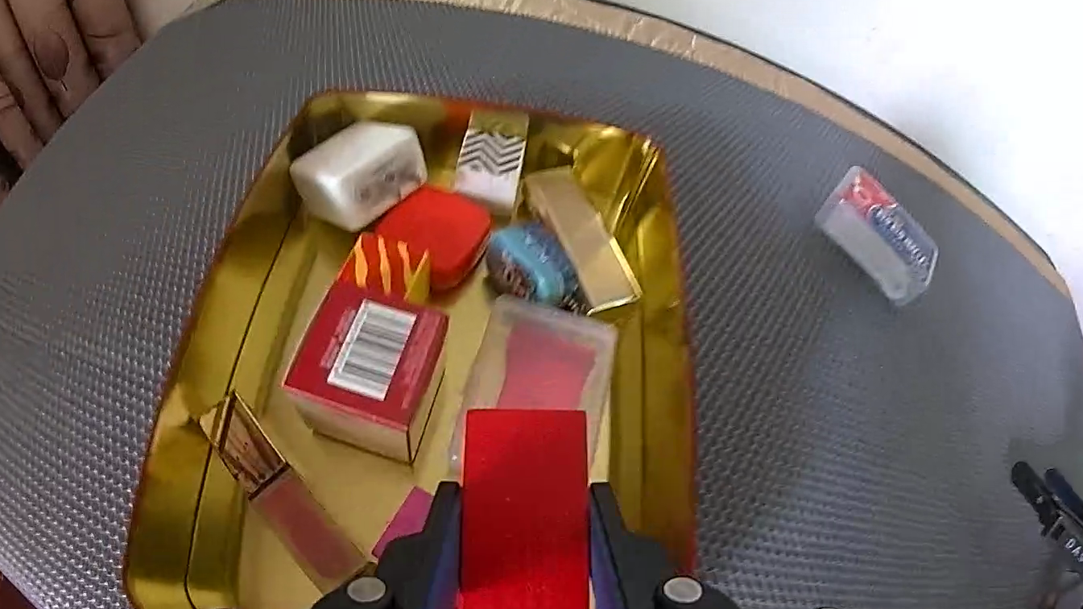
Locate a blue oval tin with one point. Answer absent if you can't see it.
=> (x=536, y=263)
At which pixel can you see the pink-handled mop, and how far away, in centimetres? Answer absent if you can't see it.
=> absent
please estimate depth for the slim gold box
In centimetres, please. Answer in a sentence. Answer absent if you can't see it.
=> It's roughly 22.2 centimeters from the lens.
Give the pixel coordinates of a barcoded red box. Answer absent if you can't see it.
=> (x=371, y=364)
